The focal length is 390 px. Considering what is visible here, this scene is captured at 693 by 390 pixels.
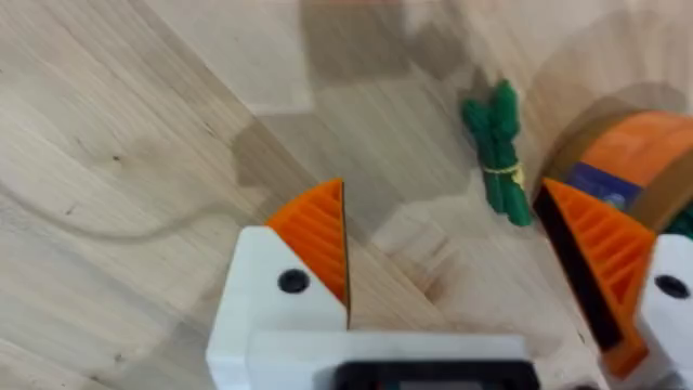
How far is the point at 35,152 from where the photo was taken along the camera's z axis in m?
0.181

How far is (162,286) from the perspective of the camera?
0.222 metres

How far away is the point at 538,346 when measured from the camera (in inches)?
12.33

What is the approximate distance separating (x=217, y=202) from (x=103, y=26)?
9.3 centimetres

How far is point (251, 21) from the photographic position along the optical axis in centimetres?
18.1

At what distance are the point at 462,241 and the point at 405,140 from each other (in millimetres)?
81

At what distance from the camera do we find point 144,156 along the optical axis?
192mm

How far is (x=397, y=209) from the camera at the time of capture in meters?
0.237

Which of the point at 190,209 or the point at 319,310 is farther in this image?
the point at 190,209

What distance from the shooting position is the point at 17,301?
0.208 m

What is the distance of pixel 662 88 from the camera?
0.245 metres

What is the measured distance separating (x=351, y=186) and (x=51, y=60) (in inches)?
5.93

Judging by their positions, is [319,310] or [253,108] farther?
[253,108]

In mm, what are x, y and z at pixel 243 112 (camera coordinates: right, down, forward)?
(-50, -43, 195)

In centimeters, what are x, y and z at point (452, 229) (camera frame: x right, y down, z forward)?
(6.9, 1.9, 25.0)

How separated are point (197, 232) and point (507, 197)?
18.1 cm

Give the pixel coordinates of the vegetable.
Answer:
[497, 152]

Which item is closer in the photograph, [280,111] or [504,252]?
[280,111]
